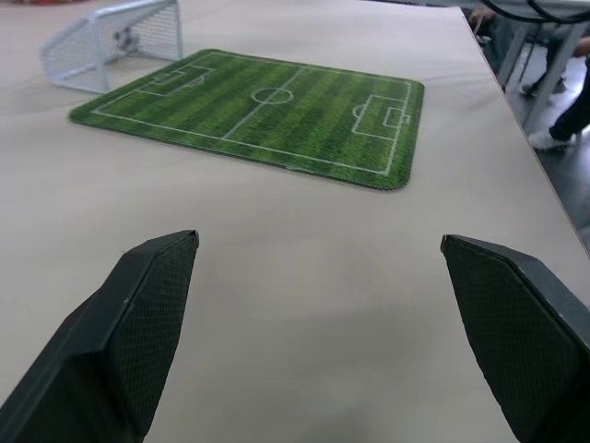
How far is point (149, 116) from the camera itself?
0.793ft

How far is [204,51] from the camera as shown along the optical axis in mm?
368

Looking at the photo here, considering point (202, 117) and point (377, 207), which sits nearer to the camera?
point (377, 207)

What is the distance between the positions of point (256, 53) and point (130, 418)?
1.218 feet

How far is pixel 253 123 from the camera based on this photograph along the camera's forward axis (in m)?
0.242

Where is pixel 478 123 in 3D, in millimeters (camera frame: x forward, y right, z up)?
(277, 141, 77)

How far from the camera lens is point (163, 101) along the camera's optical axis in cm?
25.9

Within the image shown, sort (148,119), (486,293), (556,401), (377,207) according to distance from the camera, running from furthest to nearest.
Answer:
(148,119) > (377,207) > (486,293) > (556,401)

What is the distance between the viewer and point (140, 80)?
29.3 cm

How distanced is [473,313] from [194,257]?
0.244ft

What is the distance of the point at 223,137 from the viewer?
226mm

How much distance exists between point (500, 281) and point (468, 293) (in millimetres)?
15

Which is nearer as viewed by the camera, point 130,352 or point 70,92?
point 130,352

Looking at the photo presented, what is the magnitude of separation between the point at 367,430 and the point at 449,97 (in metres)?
0.294

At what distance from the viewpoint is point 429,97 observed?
12.18 inches

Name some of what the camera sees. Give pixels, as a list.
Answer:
- soccer ball (125,40)

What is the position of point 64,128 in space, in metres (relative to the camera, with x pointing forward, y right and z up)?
(0.230, -0.148, 0.060)

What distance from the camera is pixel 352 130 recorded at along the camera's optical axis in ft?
0.800
